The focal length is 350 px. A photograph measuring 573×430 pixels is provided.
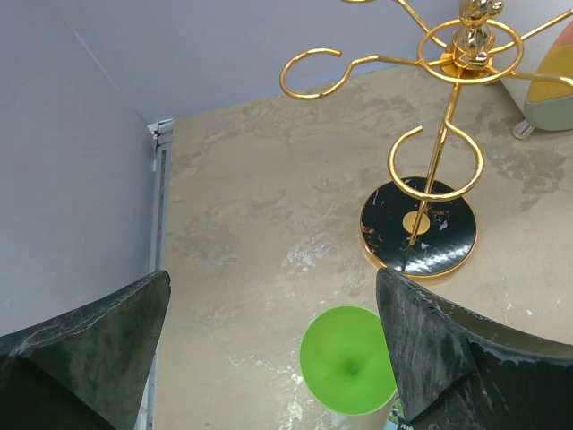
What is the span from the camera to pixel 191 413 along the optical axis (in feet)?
1.428

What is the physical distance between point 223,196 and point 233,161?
72 mm

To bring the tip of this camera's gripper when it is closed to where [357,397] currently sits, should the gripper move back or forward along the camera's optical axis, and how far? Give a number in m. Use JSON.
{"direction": "forward", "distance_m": 0.140}

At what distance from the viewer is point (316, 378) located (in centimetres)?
29.3

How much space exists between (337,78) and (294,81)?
8.6 cm

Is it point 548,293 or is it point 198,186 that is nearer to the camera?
point 548,293

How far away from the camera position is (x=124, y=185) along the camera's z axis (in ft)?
1.901

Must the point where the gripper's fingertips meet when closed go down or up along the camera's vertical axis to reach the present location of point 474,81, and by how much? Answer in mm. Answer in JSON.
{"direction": "up", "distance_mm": 113}

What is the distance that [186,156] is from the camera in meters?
0.644

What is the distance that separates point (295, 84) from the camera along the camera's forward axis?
2.228ft

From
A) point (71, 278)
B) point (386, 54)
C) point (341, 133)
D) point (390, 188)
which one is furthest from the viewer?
point (386, 54)

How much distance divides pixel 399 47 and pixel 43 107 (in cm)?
58.3

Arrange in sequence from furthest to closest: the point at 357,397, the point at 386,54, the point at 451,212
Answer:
1. the point at 386,54
2. the point at 451,212
3. the point at 357,397

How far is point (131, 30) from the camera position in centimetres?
55.1

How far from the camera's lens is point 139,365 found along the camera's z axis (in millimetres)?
116

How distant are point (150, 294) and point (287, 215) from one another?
421 mm

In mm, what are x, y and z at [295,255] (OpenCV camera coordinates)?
(7, 55, 509)

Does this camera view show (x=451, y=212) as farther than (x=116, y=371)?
Yes

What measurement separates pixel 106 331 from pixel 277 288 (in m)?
0.404

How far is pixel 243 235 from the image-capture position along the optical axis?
542 mm

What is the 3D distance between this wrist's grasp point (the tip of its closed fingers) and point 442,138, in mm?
193

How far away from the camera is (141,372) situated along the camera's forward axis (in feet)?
0.383

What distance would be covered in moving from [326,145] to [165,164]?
31.0cm

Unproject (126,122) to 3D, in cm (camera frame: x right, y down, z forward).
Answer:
(-30.2, -17.6, 63.5)

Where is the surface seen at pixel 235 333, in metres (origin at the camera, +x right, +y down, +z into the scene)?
(-0.075, 0.157, 0.472)

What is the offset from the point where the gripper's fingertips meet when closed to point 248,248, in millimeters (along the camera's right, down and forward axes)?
(-56, 21, 382)

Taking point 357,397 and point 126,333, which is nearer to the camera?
point 126,333
